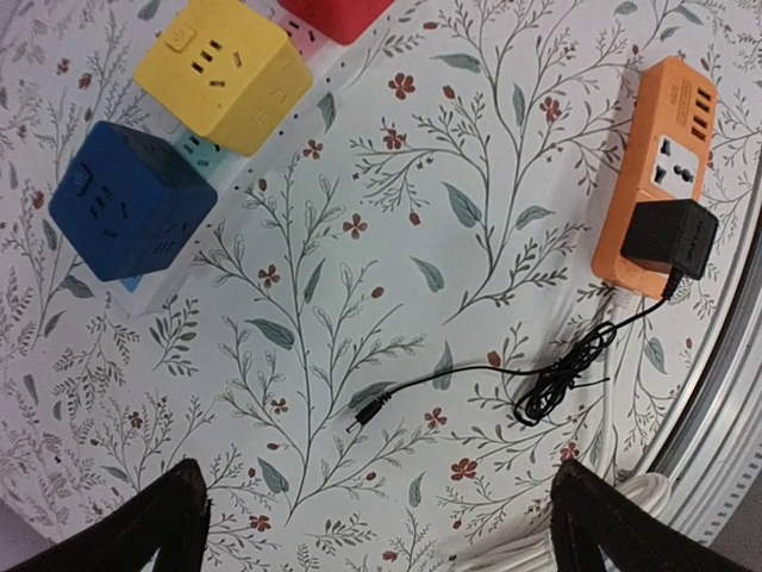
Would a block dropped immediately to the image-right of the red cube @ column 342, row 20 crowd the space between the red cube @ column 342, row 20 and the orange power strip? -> yes
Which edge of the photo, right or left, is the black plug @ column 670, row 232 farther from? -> left
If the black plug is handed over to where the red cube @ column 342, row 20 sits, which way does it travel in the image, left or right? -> left
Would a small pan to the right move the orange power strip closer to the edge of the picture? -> no
